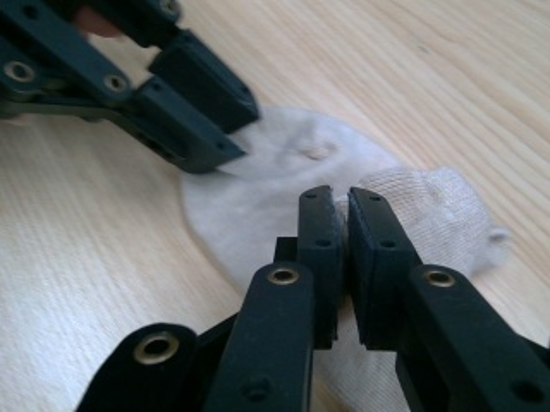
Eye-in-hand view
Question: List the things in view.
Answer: two black grippers, pale fabric item, wood-grain surface, part of a finger

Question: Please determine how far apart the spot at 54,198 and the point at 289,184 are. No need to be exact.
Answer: 9 cm.

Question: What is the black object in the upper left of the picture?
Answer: It is a black gripper with jointed metal-ringed parts.

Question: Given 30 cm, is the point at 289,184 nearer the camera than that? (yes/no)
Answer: Yes.

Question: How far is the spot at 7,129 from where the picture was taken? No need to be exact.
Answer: 16 cm.

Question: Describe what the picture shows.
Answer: Two black grippers are at a crumpled pale piece of fabric lying on a light wood-grain surface.

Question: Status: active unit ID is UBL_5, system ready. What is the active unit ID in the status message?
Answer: The active unit ID is UBL_5.

